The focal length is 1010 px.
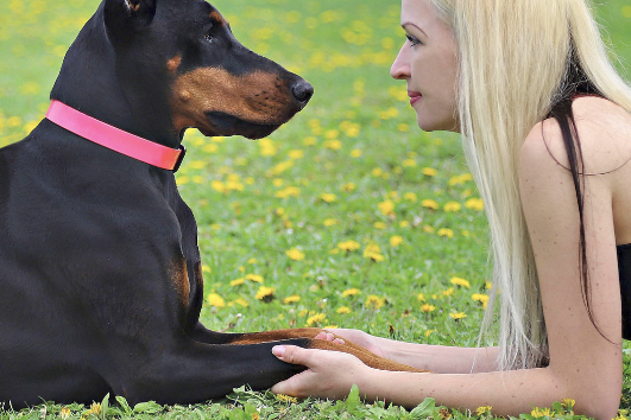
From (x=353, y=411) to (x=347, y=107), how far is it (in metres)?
6.11

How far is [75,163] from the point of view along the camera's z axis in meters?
3.17

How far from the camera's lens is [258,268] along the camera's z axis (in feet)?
16.1

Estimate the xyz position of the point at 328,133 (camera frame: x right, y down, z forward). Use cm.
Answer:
(10, -58, 766)

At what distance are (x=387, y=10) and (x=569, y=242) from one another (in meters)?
12.8

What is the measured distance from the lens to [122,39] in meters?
3.22

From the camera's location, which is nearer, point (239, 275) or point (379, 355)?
point (379, 355)

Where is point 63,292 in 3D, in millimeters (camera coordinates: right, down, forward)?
(-779, 255, 3158)

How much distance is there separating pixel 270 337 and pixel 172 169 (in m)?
0.66

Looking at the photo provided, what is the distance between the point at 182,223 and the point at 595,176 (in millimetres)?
1396

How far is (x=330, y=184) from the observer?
21.2 ft

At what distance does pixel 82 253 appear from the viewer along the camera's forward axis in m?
3.10

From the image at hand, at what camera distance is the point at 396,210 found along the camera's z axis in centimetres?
581

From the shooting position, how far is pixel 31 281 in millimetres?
3188

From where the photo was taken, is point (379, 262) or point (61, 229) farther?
point (379, 262)

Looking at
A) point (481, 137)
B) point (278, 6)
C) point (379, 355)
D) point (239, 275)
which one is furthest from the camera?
point (278, 6)

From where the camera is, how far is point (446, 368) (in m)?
3.54

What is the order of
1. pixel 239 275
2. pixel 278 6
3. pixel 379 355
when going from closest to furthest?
1. pixel 379 355
2. pixel 239 275
3. pixel 278 6

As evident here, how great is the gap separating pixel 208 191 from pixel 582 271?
3.95 metres

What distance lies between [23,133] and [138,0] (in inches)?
211

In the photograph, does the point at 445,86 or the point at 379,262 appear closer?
the point at 445,86

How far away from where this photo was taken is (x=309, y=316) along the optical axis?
13.9 ft

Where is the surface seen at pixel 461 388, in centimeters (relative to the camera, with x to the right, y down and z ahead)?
(44, 54, 302)
